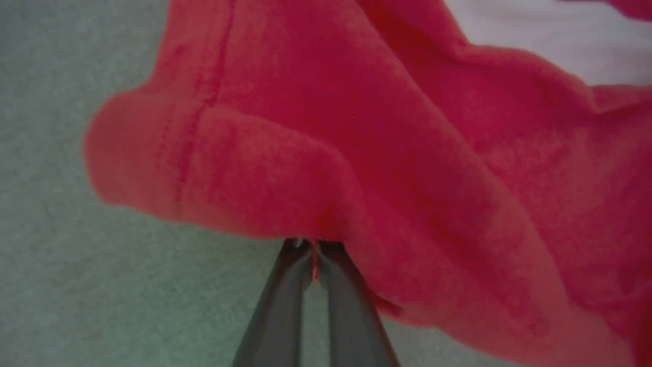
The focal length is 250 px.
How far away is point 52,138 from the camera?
0.075 metres

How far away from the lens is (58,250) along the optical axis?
0.073 metres

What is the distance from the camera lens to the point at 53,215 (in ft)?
0.241
